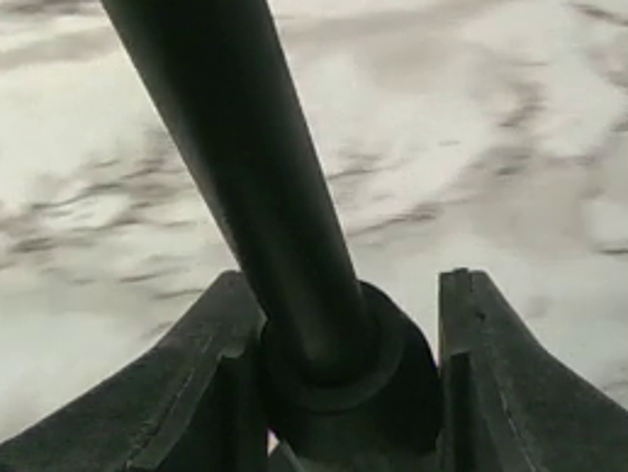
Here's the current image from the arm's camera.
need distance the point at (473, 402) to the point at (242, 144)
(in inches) They're about 1.3 in apart.
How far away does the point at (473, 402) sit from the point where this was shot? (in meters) Around 0.093 m.
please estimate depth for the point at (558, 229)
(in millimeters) The depth is 288 mm.
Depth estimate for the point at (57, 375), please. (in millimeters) Depth: 303 mm.
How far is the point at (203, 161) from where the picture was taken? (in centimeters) It's 8.6 cm away.
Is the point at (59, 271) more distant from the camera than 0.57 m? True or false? False.
